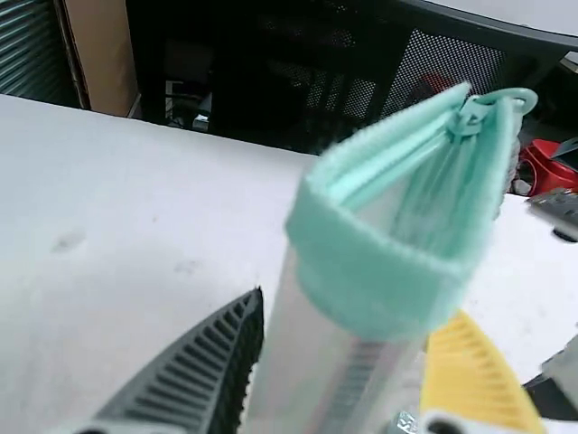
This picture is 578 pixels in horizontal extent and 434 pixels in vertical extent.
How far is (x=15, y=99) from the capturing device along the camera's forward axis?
0.43m

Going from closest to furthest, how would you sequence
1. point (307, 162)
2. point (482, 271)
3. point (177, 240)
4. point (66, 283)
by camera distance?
point (66, 283) < point (177, 240) < point (482, 271) < point (307, 162)

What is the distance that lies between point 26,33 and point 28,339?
0.73m

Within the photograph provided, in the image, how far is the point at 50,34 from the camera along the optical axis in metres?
0.82

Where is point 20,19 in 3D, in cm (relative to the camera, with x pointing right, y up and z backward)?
(-47.9, 35.1, -72.4)

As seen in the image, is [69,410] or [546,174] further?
[546,174]

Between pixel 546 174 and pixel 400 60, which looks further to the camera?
pixel 546 174

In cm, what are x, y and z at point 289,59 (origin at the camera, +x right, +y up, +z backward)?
(0.1, 20.7, -53.8)

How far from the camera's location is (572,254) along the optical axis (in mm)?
455

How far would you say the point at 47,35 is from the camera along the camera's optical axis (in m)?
0.81

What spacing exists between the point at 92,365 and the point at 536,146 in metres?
1.58

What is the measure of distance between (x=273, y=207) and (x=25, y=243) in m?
0.20

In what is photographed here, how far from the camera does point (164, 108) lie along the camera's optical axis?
1.40 metres

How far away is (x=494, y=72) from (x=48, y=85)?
83.7cm

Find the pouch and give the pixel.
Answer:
[397,226]

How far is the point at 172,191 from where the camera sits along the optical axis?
37.7 cm

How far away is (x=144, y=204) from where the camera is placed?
0.36 m

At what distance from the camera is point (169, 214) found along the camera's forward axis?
1.160 ft
